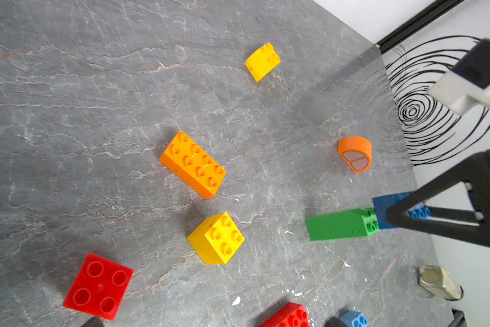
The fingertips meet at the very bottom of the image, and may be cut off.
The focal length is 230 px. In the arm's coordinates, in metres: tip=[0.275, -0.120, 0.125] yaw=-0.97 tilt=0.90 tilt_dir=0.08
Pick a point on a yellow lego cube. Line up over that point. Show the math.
Yellow lego cube: at (215, 239)
Spot straight below the gripper: (141, 295)
Error right in the image ≈ 0.048 m
Error up in the image ≈ 0.042 m
Image right, in the arm's axes = (cos(yaw), sin(yaw)) = (cos(-0.97), sin(-0.97)) = (0.565, -0.825)
Image up, in the arm's axes = (-sin(yaw), cos(yaw)) = (0.825, 0.565)
Move = error right × image right + error up × image up = 0.048 × (0.565, -0.825) + 0.042 × (0.825, 0.565) = (0.062, -0.016) m
New position = tip + move = (0.275, -0.120) + (0.062, -0.016) = (0.337, -0.136) m
Distance to move = √(0.062² + (-0.016)²) = 0.064 m
Lined up before moving (within 0.02 m)? 0.064 ≥ 0.02, so no
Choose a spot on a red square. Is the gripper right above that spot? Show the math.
Red square: at (101, 283)
Spot straight below the gripper: (141, 295)
Error right in the image ≈ -0.036 m
Error up in the image ≈ 0.013 m
Image right, in the arm's axes = (cos(yaw), sin(yaw)) = (cos(-0.97), sin(-0.97)) = (0.565, -0.825)
Image up, in the arm's axes = (-sin(yaw), cos(yaw)) = (0.825, 0.565)
Move = error right × image right + error up × image up = -0.036 × (0.565, -0.825) + 0.013 × (0.825, 0.565) = (-0.010, 0.037) m
New position = tip + move = (0.275, -0.120) + (-0.010, 0.037) = (0.265, -0.083) m
Distance to move = √((-0.010)² + 0.037²) = 0.038 m
Lined up (within 0.02 m)? 0.038 ≥ 0.02, so no
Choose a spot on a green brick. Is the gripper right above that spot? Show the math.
Green brick: at (346, 224)
Spot straight below the gripper: (141, 295)
Error right in the image ≈ 0.230 m
Error up in the image ≈ 0.068 m
Image right, in the arm's axes = (cos(yaw), sin(yaw)) = (cos(-0.97), sin(-0.97)) = (0.565, -0.825)
Image up, in the arm's axes = (-sin(yaw), cos(yaw)) = (0.825, 0.565)
Move = error right × image right + error up × image up = 0.230 × (0.565, -0.825) + 0.068 × (0.825, 0.565) = (0.186, -0.151) m
New position = tip + move = (0.275, -0.120) + (0.186, -0.151) = (0.461, -0.271) m
Distance to move = √(0.186² + (-0.151)²) = 0.240 m
Lined up (within 0.02 m)? 0.240 ≥ 0.02, so no
